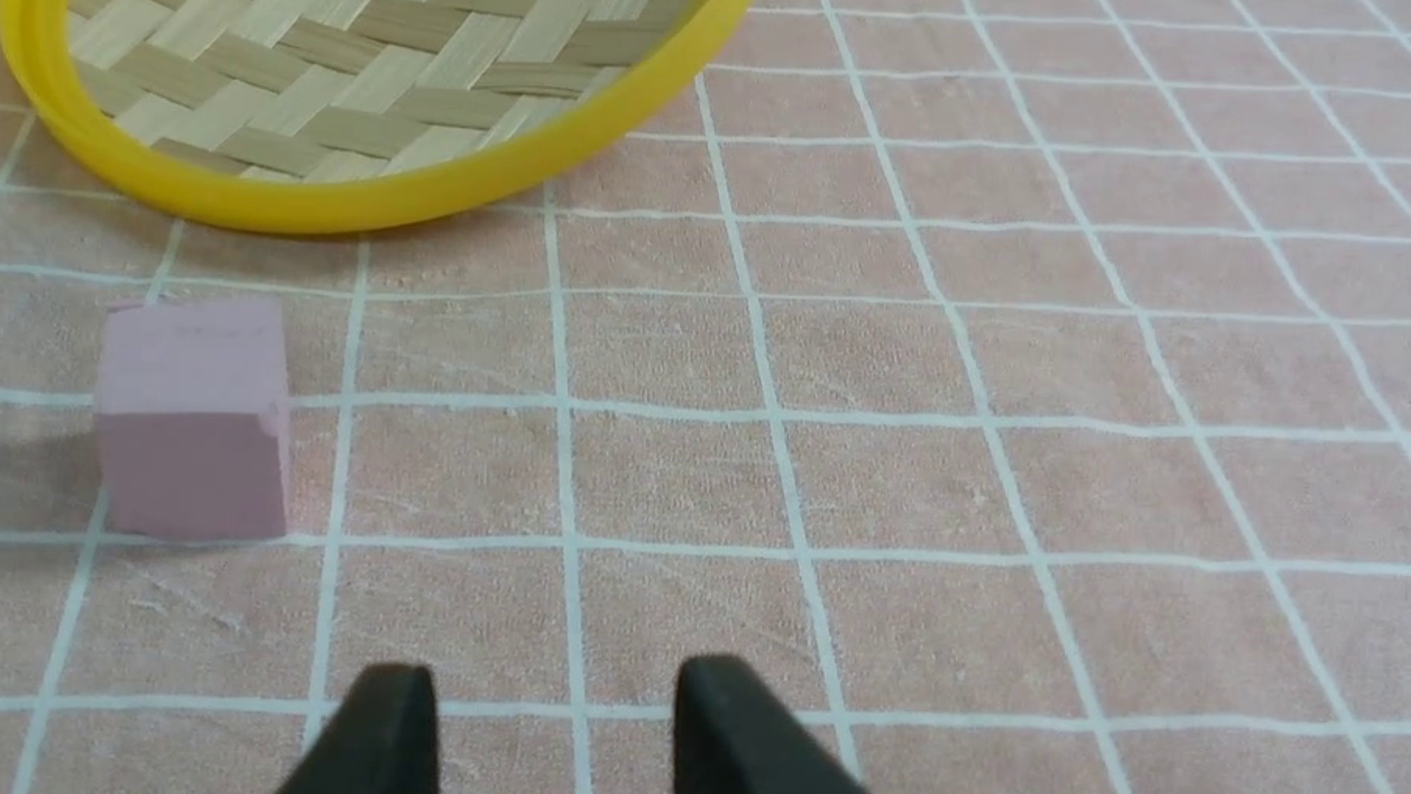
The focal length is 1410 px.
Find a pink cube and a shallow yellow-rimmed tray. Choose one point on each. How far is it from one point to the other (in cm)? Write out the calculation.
Pink cube: at (192, 407), depth ≈ 26.3 cm
Shallow yellow-rimmed tray: at (351, 13), depth ≈ 42.0 cm
Difference across the image ≈ 11.7 cm
Depth difference = 42.0 − 26.3 = 15.7 cm
Distance = √(difference across the image² + depth difference²) = √(11.7² + 15.7²) = 19.6 cm
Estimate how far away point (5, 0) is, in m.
0.408
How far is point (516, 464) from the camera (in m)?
0.305
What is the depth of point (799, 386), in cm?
32.7
